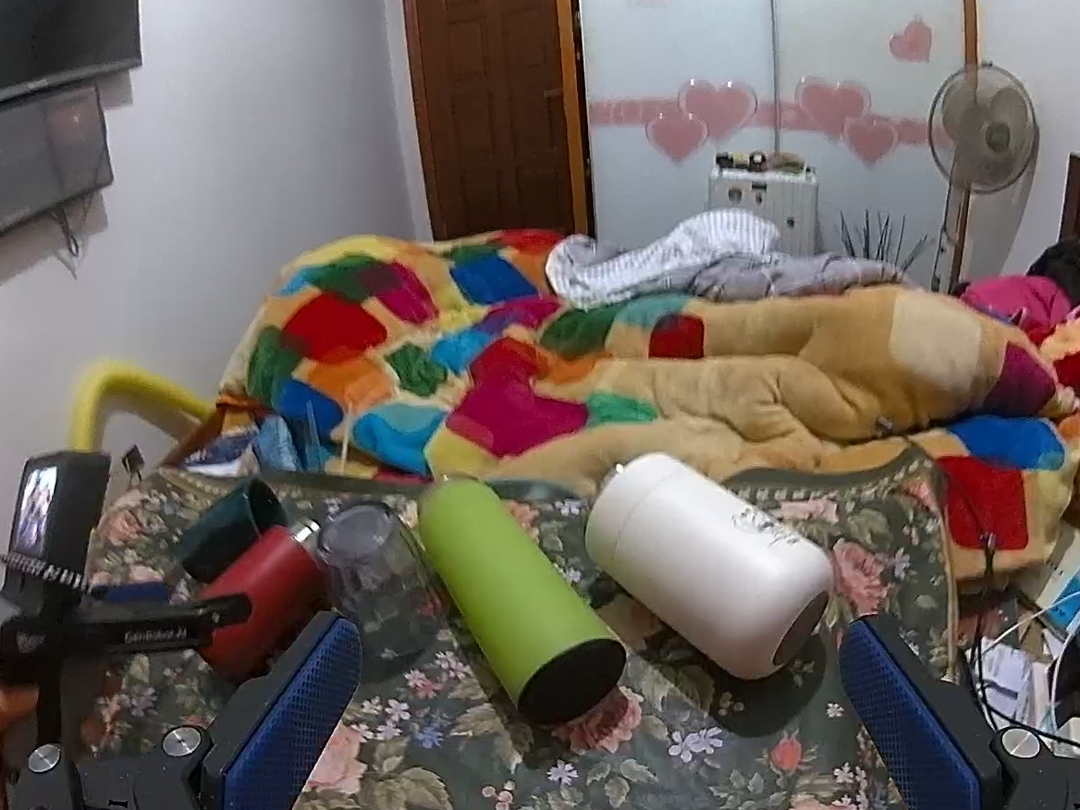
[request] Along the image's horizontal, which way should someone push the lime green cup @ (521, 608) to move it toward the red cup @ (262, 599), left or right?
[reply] left
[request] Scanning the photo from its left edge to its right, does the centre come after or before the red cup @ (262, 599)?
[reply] after
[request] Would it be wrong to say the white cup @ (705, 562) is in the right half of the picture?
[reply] no
